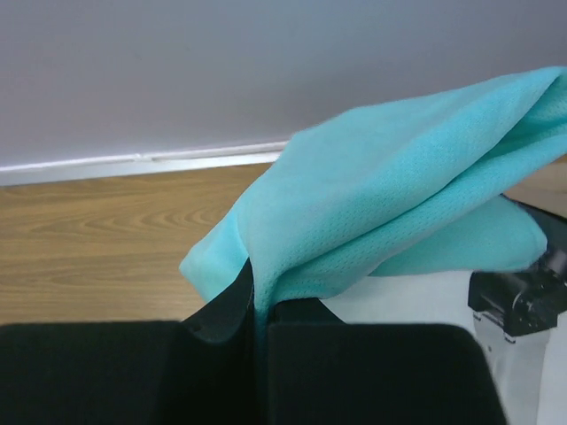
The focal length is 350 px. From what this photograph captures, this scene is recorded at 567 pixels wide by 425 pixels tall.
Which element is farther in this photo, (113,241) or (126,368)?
(113,241)

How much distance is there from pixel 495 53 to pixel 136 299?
17.65 inches

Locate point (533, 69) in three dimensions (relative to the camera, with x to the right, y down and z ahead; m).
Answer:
(0.206, -0.120, 0.285)

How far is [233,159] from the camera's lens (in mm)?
434

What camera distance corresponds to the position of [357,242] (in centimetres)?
10.1

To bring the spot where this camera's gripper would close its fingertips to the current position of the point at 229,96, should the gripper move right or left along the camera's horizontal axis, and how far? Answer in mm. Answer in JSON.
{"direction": "left", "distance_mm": 49}

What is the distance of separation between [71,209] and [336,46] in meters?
0.427

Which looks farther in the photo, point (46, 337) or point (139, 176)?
point (139, 176)

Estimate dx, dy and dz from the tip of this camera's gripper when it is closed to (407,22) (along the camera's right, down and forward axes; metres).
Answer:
(0.091, -0.153, 0.090)

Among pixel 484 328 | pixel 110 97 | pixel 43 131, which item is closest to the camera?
pixel 484 328

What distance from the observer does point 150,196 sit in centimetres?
45.7

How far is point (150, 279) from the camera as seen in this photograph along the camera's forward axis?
430mm

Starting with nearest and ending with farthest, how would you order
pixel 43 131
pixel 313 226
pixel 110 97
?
pixel 313 226 < pixel 110 97 < pixel 43 131

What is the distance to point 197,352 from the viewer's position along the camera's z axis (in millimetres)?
43

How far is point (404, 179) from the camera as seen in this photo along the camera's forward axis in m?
0.098

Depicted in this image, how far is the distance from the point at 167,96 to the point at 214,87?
0.052 meters

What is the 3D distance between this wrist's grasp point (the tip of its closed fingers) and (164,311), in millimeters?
316

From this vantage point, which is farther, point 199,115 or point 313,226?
point 199,115

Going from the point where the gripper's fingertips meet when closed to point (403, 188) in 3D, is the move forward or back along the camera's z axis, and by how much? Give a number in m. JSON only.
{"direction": "back", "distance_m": 0.051}

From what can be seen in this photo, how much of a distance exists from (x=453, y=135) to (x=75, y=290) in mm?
499

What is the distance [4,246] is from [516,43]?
2.174ft

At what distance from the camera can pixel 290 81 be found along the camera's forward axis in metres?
0.311

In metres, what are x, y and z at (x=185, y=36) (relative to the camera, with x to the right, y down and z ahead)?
(-0.075, -0.132, 0.257)

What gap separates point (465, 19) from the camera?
235 mm

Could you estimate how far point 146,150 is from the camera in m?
0.468

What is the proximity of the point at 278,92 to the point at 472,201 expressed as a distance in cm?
25.8

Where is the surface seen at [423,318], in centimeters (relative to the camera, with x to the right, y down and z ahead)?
(9.6, 7.3, 24.2)
